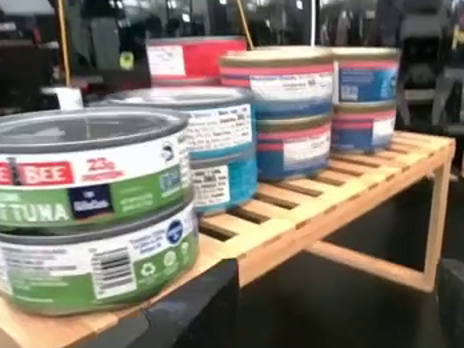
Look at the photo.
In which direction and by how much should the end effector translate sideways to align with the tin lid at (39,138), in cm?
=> left by 9.6 cm
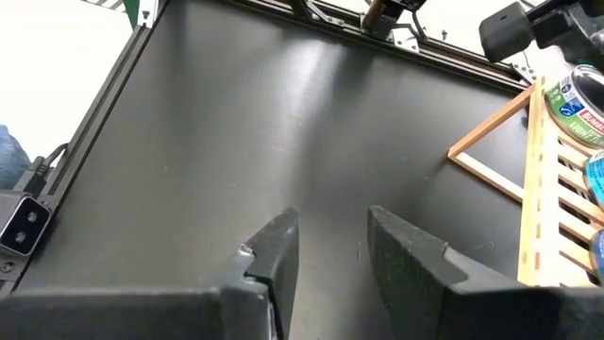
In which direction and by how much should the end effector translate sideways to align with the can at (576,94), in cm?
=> right by 25.6 cm
